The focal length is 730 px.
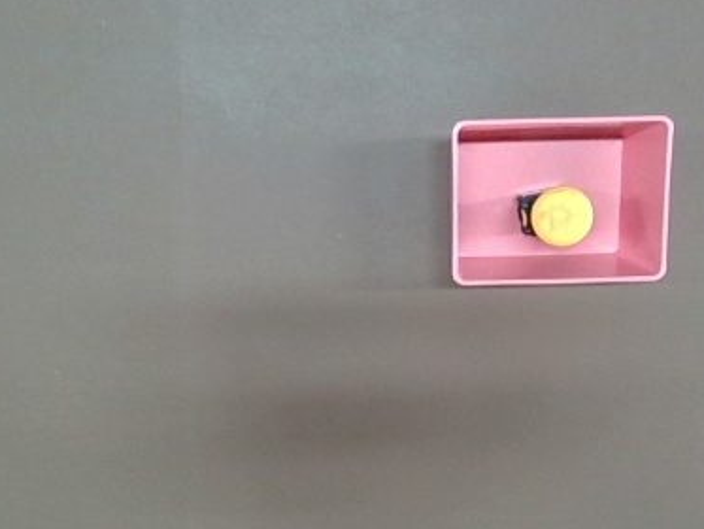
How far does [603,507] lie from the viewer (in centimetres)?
58.9

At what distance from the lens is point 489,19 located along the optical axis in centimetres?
53.4

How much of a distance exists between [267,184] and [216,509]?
26.8cm

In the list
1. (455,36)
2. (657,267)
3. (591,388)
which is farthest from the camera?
(591,388)

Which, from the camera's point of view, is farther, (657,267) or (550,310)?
(550,310)

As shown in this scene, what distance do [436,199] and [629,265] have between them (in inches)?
5.78

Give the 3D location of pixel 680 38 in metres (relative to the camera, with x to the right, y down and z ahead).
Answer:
(0.238, -0.163, 0.535)

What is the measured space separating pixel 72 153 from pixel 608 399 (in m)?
0.456

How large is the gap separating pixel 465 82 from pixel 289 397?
0.276 m

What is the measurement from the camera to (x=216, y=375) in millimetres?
575

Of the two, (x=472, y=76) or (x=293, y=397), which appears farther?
(x=293, y=397)

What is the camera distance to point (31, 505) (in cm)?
59.2

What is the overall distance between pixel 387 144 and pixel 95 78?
222 mm

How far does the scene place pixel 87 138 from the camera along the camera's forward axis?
548 millimetres

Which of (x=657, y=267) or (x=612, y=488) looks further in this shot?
(x=612, y=488)

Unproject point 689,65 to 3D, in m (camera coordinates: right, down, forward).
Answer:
(0.246, -0.145, 0.537)

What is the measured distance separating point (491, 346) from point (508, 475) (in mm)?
109

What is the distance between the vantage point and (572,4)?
1.745 ft

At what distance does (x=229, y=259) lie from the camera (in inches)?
22.09

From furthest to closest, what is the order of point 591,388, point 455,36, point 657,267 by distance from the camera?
point 591,388 → point 455,36 → point 657,267

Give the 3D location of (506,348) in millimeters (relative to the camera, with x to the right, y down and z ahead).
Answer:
(121, 66, 570)

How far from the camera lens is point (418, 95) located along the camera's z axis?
542 millimetres

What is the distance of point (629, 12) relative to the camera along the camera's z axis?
532 millimetres
